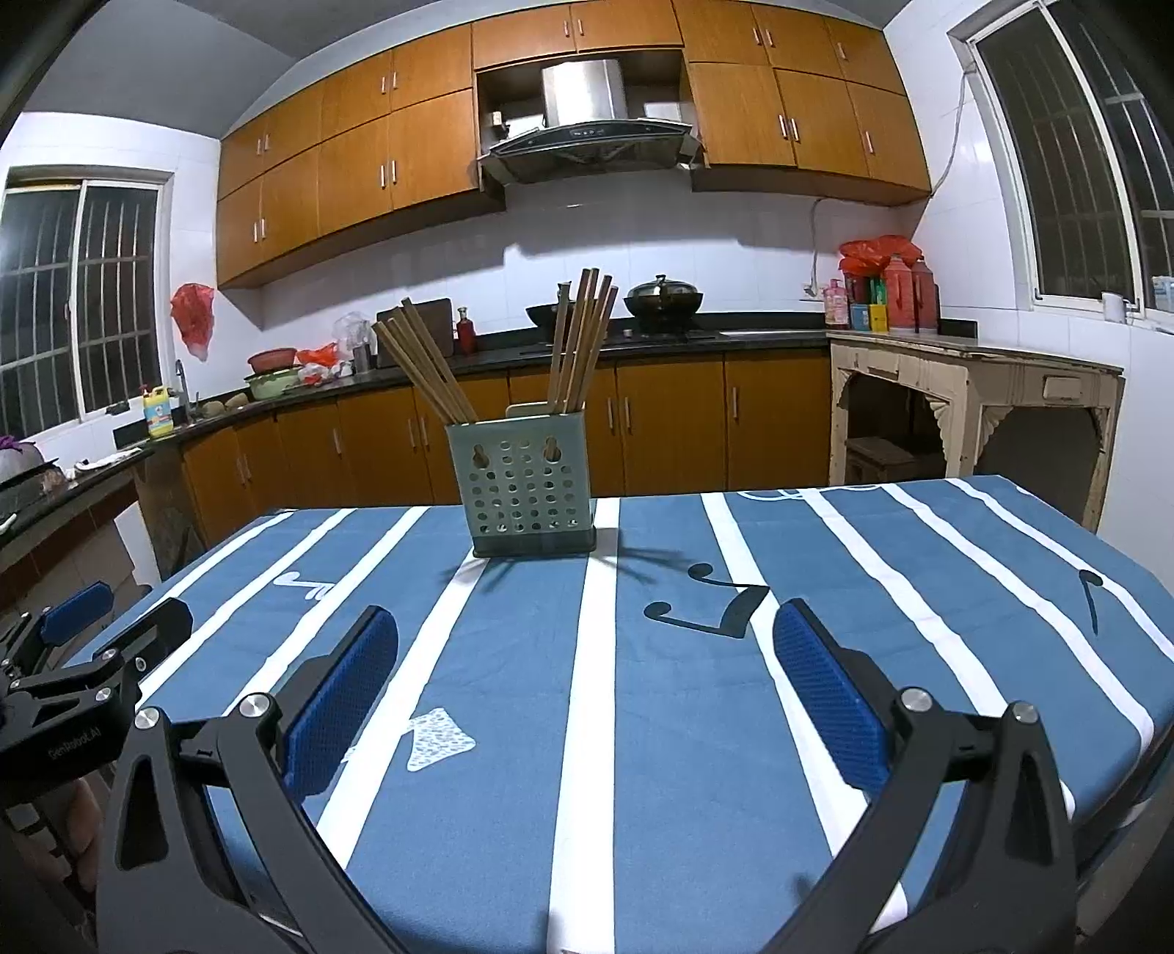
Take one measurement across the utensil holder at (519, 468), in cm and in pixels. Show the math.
Physical size ~ 12.9 cm
Opposite edges: (459, 488), (587, 475)
Size in the image = sqrt((587 - 459)**2 + (488 - 475)**2) = 129 px
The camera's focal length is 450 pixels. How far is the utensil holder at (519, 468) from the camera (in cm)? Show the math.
Distance from the camera = focal length * physical size / size in the image = 450 * 12.9 / 129 = 45.0 cm
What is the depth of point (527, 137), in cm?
136.4
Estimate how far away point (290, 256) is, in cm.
172.2
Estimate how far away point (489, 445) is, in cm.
41.9
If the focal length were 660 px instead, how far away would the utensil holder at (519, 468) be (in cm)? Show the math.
Distance from the camera = focal length * physical size / size in the image = 660 * 12.9 / 129 = 66.0 cm
